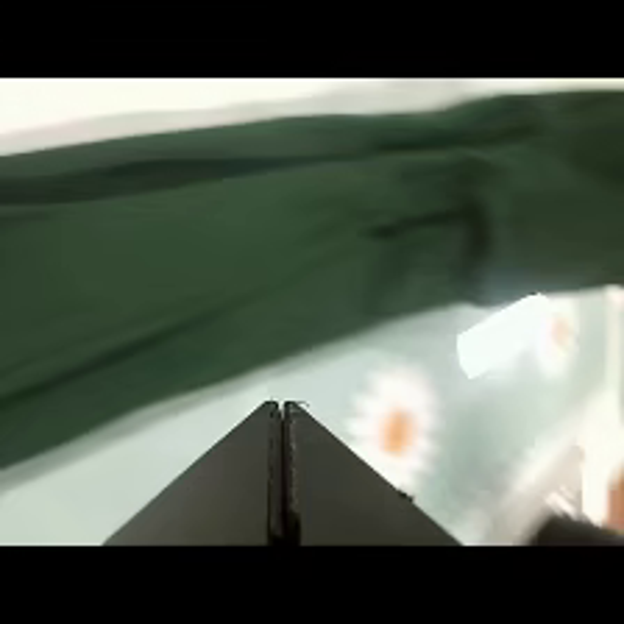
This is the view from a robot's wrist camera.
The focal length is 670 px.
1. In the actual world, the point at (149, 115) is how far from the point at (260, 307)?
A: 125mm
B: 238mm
A
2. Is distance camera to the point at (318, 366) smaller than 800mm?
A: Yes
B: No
A
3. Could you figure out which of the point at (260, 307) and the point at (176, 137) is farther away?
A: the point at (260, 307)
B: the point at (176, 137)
A
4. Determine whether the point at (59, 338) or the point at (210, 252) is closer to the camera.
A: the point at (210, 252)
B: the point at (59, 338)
B
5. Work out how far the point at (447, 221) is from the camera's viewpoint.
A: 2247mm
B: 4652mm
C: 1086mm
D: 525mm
D
